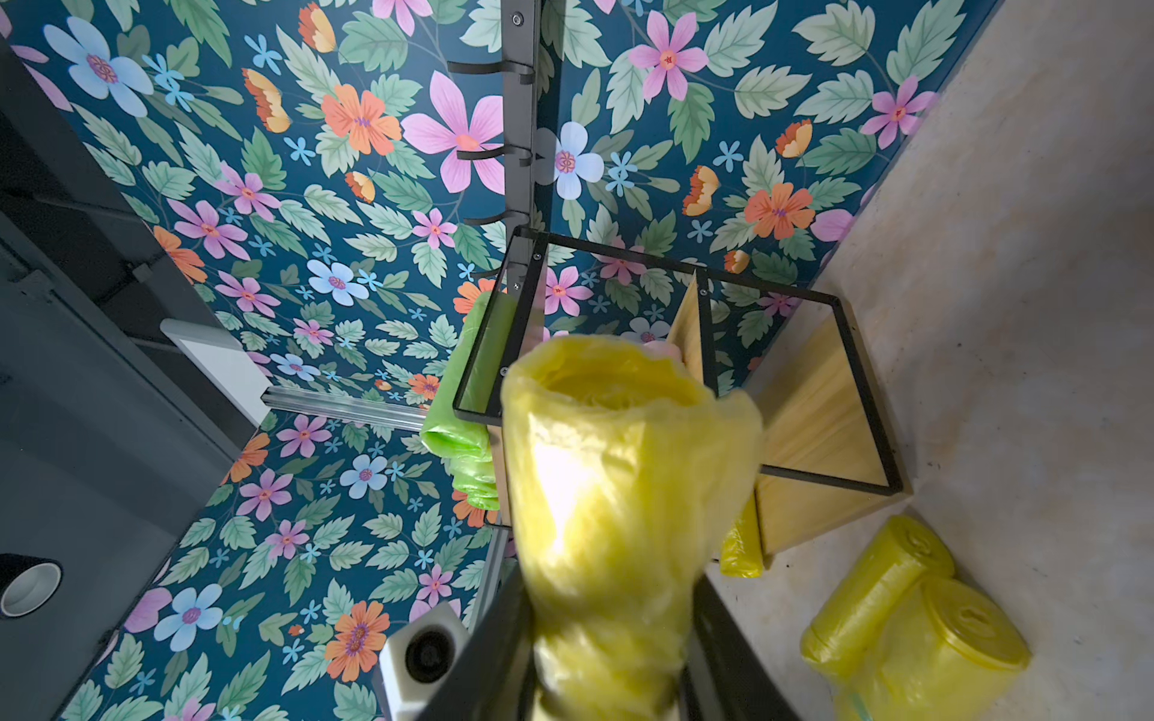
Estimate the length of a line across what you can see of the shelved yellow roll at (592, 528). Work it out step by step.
Actual size ~ 4.1 cm
Edge pixels: (515, 528), (728, 528)
Apparent size = 728 - 515 = 213 px
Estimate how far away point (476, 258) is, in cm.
59.3
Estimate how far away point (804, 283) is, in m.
0.573
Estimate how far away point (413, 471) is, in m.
0.841
